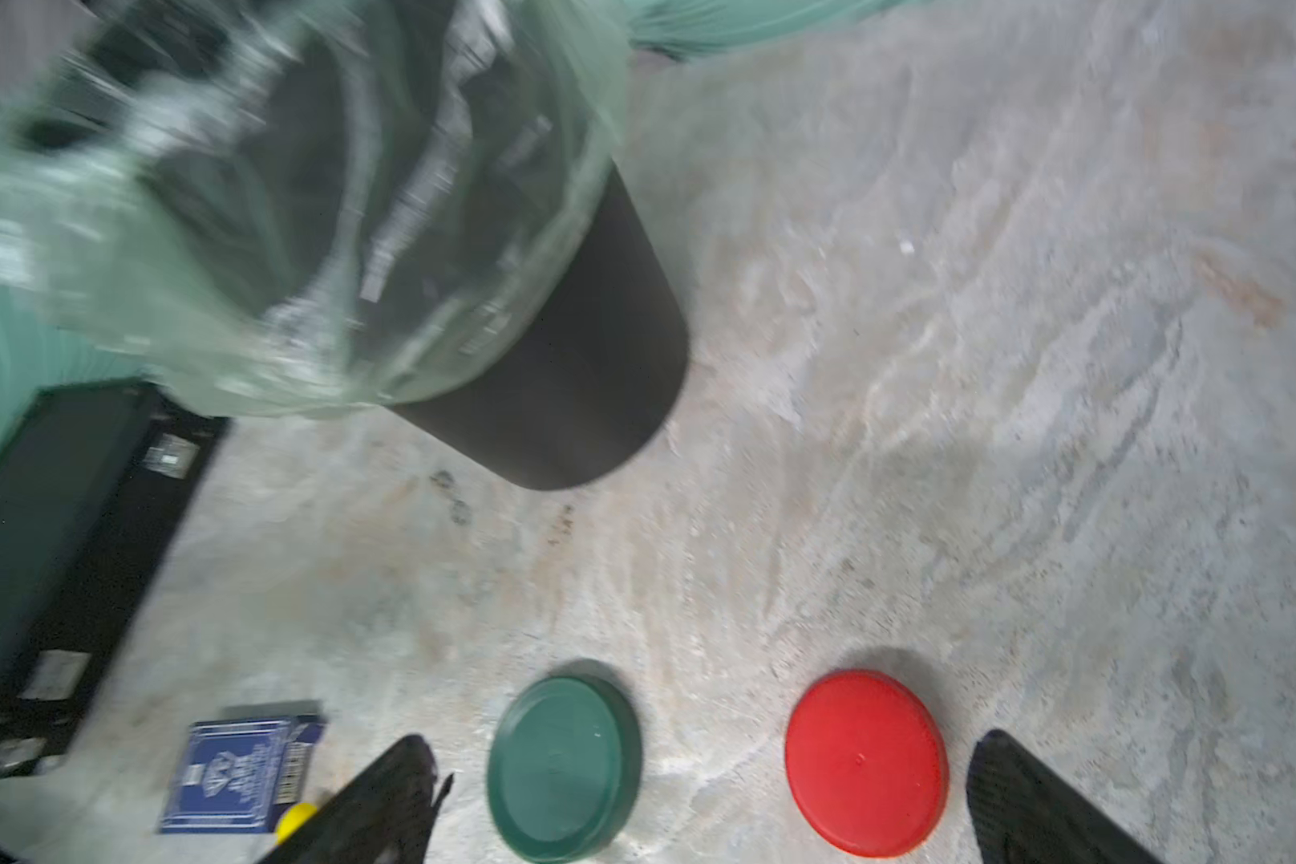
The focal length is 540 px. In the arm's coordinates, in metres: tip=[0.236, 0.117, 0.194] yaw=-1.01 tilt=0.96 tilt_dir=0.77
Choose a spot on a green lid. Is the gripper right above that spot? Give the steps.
Green lid: at (566, 755)
Where the gripper would land: (800, 753)
Gap right in the image ≈ -0.121 m
Gap up in the image ≈ -0.003 m
Image right, in the arm's axes = (cos(yaw), sin(yaw)) = (cos(-1.01), sin(-1.01)) = (0.532, -0.847)
Image up, in the arm's axes = (-sin(yaw), cos(yaw)) = (0.847, 0.532)
Move = gap right × image right + gap up × image up = -0.121 × (0.532, -0.847) + (-0.003) × (0.847, 0.532) = (-0.067, 0.101) m
New position = tip + move = (0.236, 0.117) + (-0.067, 0.101) = (0.169, 0.218) m
Distance to move = √((-0.067)² + 0.101²) = 0.121 m
Lined up (within 0.02 m)? 0.121 ≥ 0.02, so no
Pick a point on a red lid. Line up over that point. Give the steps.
Red lid: at (865, 758)
Where the gripper would land: (800, 753)
Gap right in the image ≈ 0.027 m
Gap up in the image ≈ -0.002 m
Image right, in the arm's axes = (cos(yaw), sin(yaw)) = (cos(-1.01), sin(-1.01)) = (0.532, -0.847)
Image up, in the arm's axes = (-sin(yaw), cos(yaw)) = (0.847, 0.532)
Move = gap right × image right + gap up × image up = 0.027 × (0.532, -0.847) + (-0.002) × (0.847, 0.532) = (0.013, -0.024) m
New position = tip + move = (0.236, 0.117) + (0.013, -0.024) = (0.249, 0.093) m
Distance to move = √(0.013² + (-0.024)²) = 0.027 m
Lined up already (within 0.02 m)? 0.027 ≥ 0.02, so no
